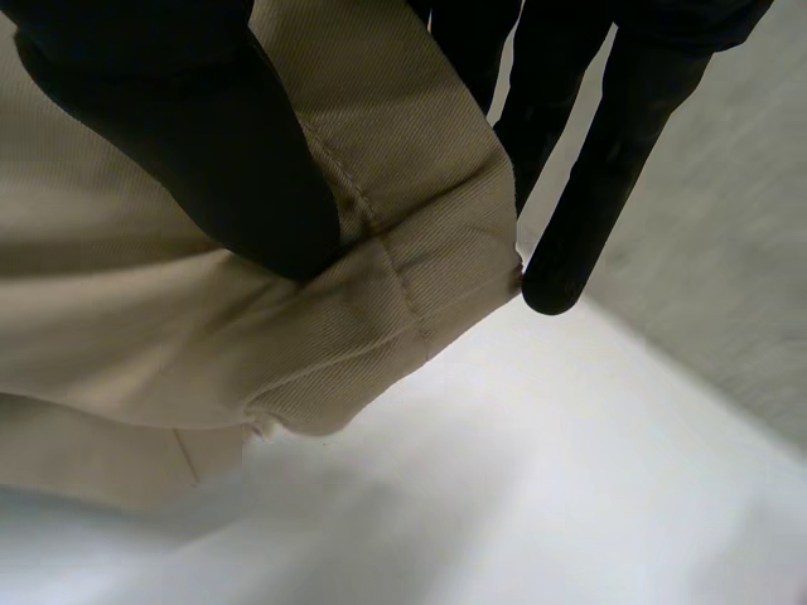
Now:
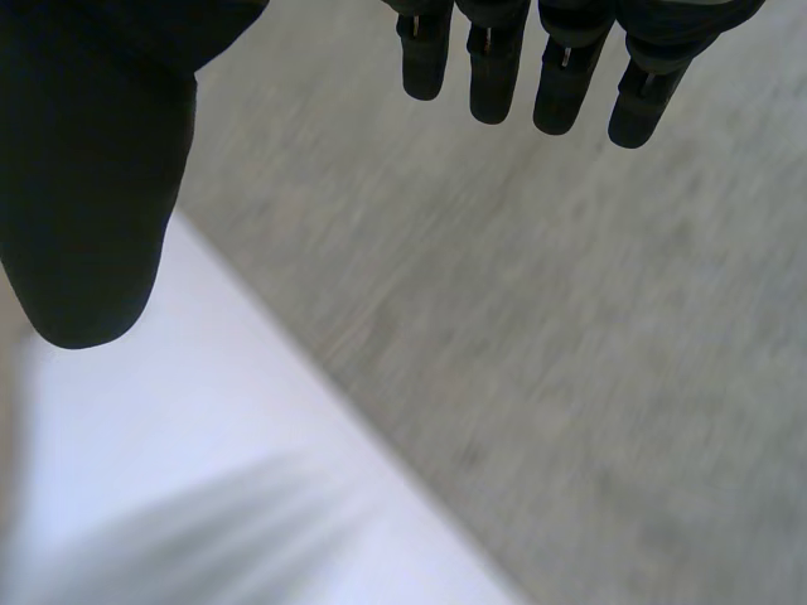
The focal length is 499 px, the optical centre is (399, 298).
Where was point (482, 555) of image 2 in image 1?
[639, 338]
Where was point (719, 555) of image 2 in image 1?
out of view
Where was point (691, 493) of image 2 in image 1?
out of view
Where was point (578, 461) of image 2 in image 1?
[721, 240]
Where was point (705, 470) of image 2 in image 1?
out of view
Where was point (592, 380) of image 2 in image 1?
[728, 161]
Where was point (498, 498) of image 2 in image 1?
[648, 288]
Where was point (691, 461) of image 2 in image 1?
out of view
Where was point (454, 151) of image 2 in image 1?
out of view
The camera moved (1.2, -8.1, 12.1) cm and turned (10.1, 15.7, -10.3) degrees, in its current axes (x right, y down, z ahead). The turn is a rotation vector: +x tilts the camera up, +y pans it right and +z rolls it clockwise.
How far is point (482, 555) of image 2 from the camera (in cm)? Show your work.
Same point in image 1: (639, 338)
Lens distortion: small
Without the rotation = (639, 338) rotated by (-10.1, -15.7, 10.3) degrees = (475, 450)
Disparity in y = 450 - 555 = -105 px
Pixels from centre = 450 - 298 = 152 px
Depth = (focal length * move down - pixels from centre * move ahead) / disparity = (499 * (-8.1) - 152 * 12.1) / (-105) = (-4041.9 - 1839.2) / (-105) = -5881.1 / (-105) = 56.0 cm
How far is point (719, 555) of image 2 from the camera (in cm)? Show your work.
Same point in image 1: out of view, so can't triangulate
Estimated depth: about 47.7 cm
